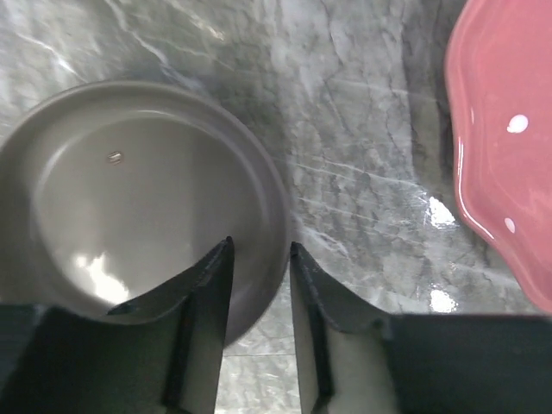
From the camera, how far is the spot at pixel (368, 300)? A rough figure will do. It's roughly 16 centimetres from the lens.
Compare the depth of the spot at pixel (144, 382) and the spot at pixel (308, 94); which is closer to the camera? Closer: the spot at pixel (144, 382)
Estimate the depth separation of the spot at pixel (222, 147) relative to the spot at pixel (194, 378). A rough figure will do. I'd say 6 centimetres.
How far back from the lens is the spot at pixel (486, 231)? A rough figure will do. 12 centimetres.
